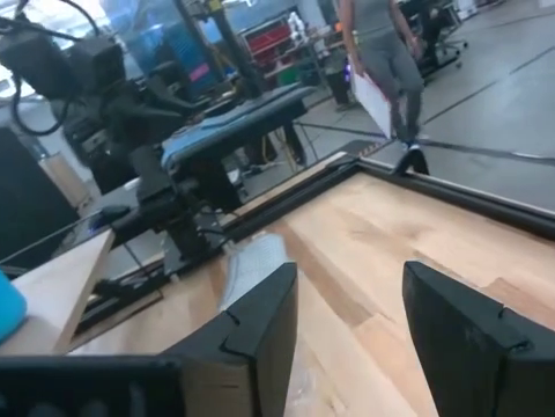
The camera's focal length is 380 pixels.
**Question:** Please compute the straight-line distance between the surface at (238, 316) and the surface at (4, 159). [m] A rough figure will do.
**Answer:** Around 4.53 m.

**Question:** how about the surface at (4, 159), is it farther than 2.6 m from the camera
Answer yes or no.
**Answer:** Yes.

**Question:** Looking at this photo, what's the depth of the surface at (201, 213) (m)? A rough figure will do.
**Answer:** Around 0.85 m.

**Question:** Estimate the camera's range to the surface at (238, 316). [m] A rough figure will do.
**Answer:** Around 0.07 m.

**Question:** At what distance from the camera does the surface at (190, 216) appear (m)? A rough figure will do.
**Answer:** Around 0.71 m.

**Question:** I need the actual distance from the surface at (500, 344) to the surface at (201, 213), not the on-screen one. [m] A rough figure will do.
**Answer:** Around 0.82 m.

